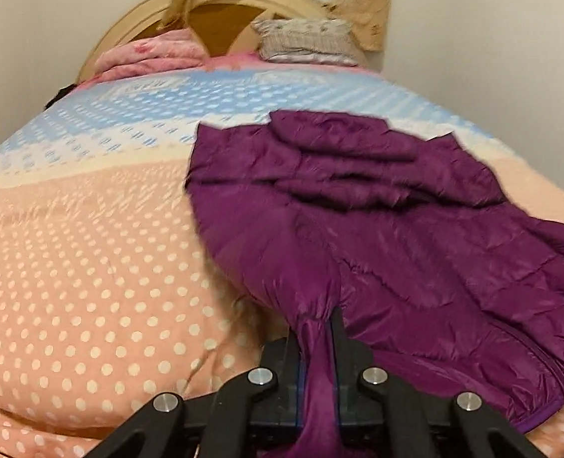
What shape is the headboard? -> The headboard has a curved, arched top.
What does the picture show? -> A black gripper is pinching a purple quilted garment that lies on a bed with a patterned cover.
Measure the curved headboard @ (220, 11) to the peach polka-dot bedspread @ (60, 281), straight line. -> 1.848 m.
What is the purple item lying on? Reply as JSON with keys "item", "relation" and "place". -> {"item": "purple quilted garment", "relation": "on", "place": "bed"}
How much farther away does the curved headboard @ (220, 11) sit than point (56, 172)? -> 1.040 m.
